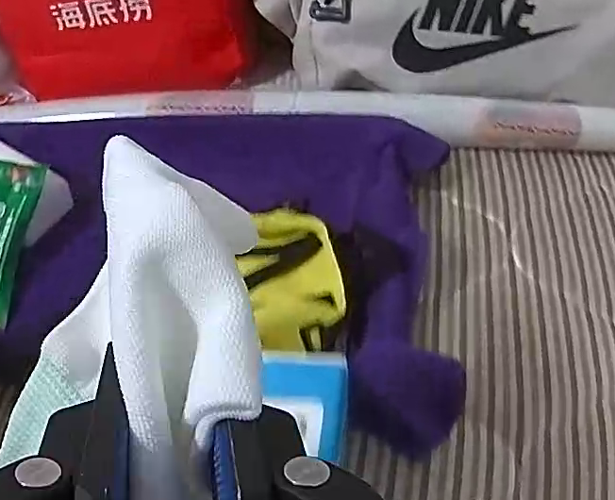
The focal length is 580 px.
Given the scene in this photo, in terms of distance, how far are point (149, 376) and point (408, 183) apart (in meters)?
0.287

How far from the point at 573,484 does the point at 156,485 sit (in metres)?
0.235

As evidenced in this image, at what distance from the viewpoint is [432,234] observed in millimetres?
369

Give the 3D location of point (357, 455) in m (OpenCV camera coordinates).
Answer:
(0.027, 0.099, 0.272)

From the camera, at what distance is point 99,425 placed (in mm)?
87

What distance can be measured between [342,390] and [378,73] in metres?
0.267

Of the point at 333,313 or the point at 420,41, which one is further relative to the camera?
the point at 420,41

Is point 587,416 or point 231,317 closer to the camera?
point 231,317

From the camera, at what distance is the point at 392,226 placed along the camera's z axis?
0.323 meters

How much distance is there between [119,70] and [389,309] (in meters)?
0.342

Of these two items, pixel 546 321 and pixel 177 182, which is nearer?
pixel 177 182

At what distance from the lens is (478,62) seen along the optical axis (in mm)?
397

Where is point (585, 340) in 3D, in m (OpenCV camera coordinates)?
(0.162, 0.052, 0.305)

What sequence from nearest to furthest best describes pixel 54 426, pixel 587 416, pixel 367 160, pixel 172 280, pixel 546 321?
1. pixel 54 426
2. pixel 172 280
3. pixel 587 416
4. pixel 546 321
5. pixel 367 160

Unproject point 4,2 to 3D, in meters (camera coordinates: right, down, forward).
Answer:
(-0.267, -0.227, 0.439)

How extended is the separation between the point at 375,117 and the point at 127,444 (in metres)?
0.331

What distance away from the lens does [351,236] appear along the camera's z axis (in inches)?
13.19

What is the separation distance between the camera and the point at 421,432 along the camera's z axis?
0.256 meters

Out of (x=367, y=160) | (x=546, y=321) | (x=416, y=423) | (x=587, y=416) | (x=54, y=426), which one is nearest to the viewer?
(x=54, y=426)

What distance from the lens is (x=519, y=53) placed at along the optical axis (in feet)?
1.273

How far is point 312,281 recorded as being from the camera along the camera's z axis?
0.312 metres

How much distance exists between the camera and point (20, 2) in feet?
1.435

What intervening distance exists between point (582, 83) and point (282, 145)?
0.235 m
